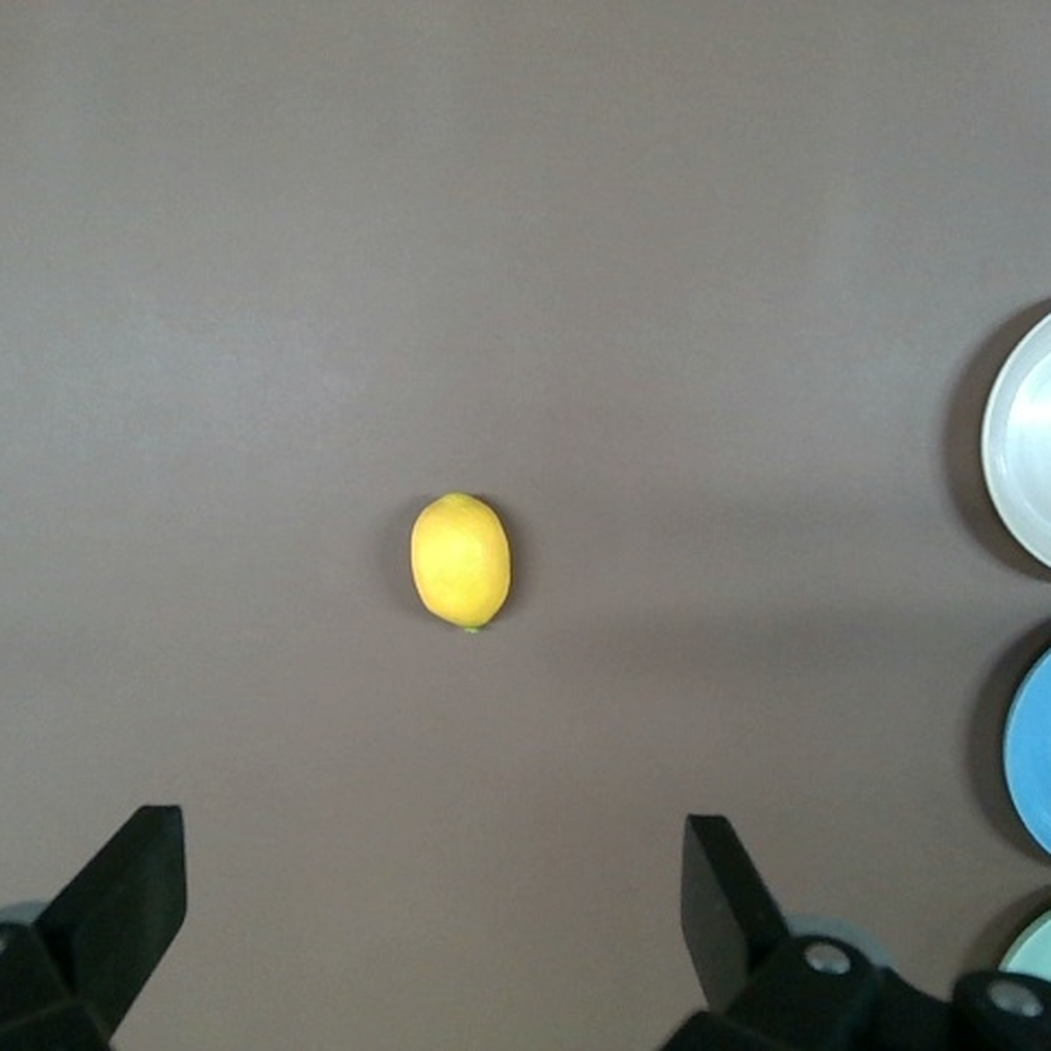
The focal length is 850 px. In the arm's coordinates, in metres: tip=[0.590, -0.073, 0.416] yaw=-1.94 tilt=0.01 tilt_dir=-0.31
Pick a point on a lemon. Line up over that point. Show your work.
Lemon: at (463, 561)
Spot straight below the gripper: (473, 590)
Gap right in the picture: about -0.006 m
Gap up in the picture: about 0.019 m
Picture right, in the arm's axes = (cos(yaw), sin(yaw)) = (cos(-1.94), sin(-1.94)) = (-0.361, -0.933)
Picture up, in the arm's axes = (-sin(yaw), cos(yaw)) = (0.933, -0.361)
Move = gap right * picture right + gap up * picture up = -0.006 * (-0.361, -0.933) + 0.019 * (0.933, -0.361) = (0.020, -0.001) m
New position = tip + move = (0.590, -0.073) + (0.020, -0.001) = (0.610, -0.074) m
Length of the move = sqrt(0.020^2 + (-0.001)^2) = 0.02002 m
Lined up before the move (within 0.02 m)? 0.02002 >= 0.02, so no
